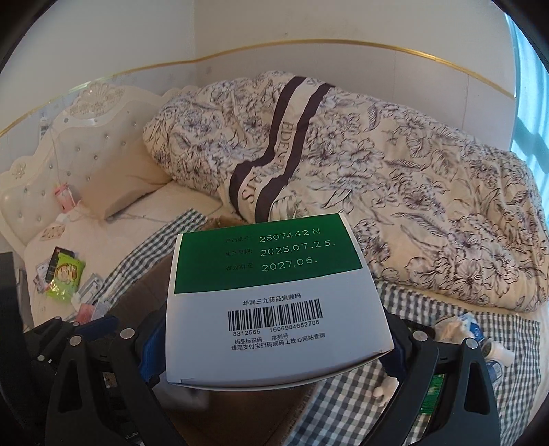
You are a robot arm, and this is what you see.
Question: How far into the scene is the point at (362, 156), counting from the camera?
Answer: Seen from the camera, the point at (362, 156) lies at a depth of 0.542 metres.

Question: What's the range from the camera to the point at (401, 215)?
Answer: The range from the camera to the point at (401, 215) is 0.389 metres.

Question: For this image, determine the depth of the point at (441, 231).
Answer: The depth at the point at (441, 231) is 0.337 metres.

Question: What is the depth value of the point at (290, 342)?
Answer: The distance from the camera to the point at (290, 342) comes out to 0.072 metres.

